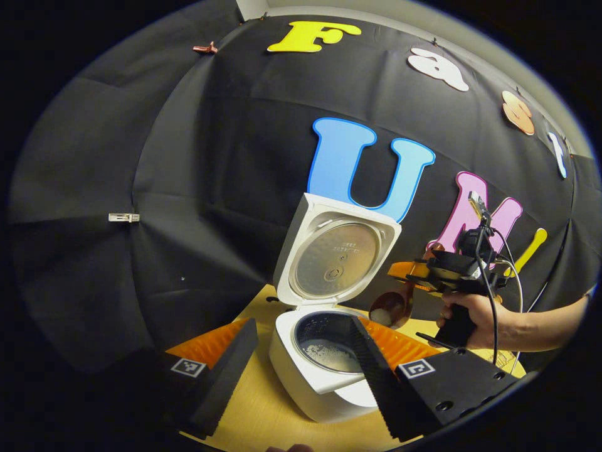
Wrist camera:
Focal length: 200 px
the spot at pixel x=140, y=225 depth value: 47.7 cm
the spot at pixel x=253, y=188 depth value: 55.1 cm
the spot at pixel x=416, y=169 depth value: 45.4 cm
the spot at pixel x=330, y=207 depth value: 30.6 cm
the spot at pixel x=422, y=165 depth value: 44.6 cm
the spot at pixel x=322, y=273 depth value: 38.8 cm
